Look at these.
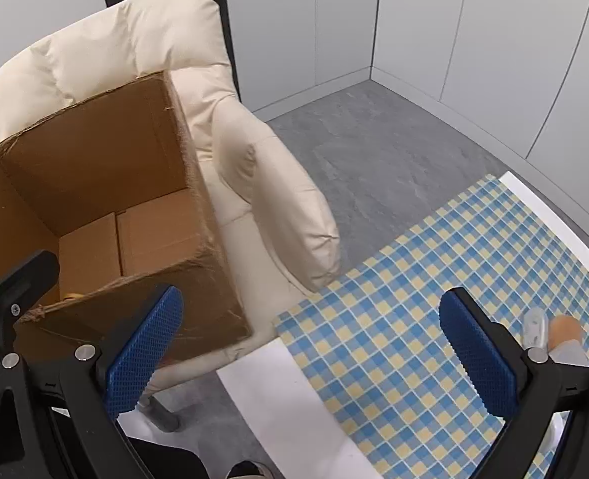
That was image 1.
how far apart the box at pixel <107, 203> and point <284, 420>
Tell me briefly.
I'd say 41.1 centimetres.
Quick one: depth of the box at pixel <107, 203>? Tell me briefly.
I'd say 43.9 centimetres.
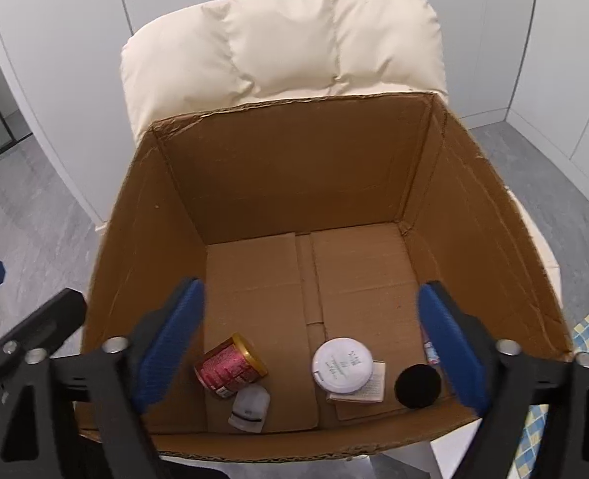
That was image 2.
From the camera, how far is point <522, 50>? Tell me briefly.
Maybe 90.0 centimetres.
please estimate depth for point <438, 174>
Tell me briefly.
I'd estimate 30.4 centimetres.
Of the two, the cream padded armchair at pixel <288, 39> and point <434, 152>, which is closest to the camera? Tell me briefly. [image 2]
Going with point <434, 152>.
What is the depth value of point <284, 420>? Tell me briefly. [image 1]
Its depth is about 27.7 centimetres.
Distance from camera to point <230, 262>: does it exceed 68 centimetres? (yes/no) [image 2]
no
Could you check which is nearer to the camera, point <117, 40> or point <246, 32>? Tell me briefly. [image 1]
Point <117, 40> is the nearer one.
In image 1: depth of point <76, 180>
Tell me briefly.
Roughly 37.3 centimetres from the viewpoint.
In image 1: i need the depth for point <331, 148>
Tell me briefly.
That's 114.9 centimetres.
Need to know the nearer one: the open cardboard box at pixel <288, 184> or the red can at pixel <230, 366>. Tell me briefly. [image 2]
The closer one is the red can.
